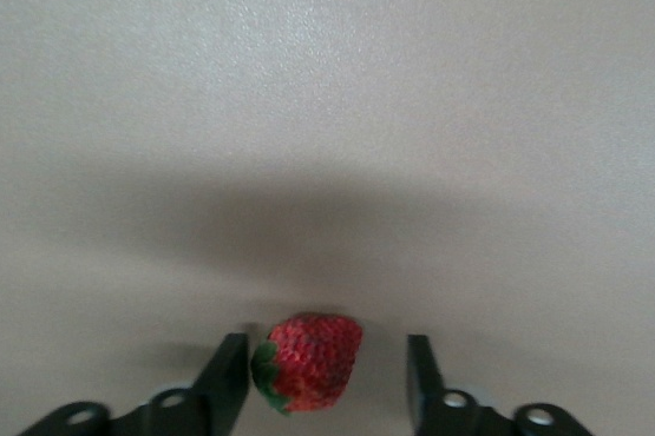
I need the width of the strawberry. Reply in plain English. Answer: Looks like 3.1 centimetres.
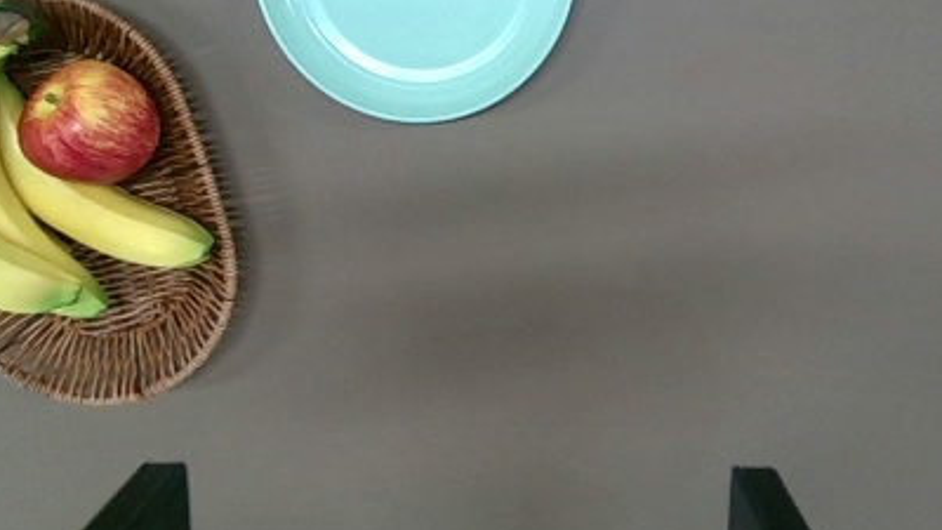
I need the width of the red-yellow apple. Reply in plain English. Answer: Looks like 7.3 centimetres.
